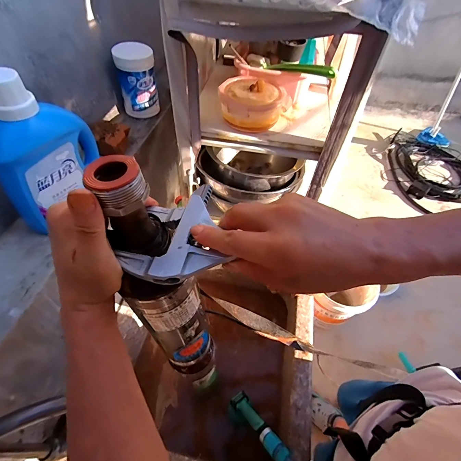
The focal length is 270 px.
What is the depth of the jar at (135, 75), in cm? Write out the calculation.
Opposite edges: (129, 41), (147, 118)
True size ~ 21.5 cm
Size in the image = sqrt((147 - 129)**2 + (118 - 41)**2) = 79 px
Distance = focal length * true size / size in the image = 270 * 21.5 / 79 = 73.5 cm
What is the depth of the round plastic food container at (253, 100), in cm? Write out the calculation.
Opposite edges: (218, 94), (287, 94)
True size ~ 15.0 cm
Size in the image = 287 - 218 = 69 px
Distance = focal length * true size / size in the image = 270 * 15.0 / 69 = 58.7 cm
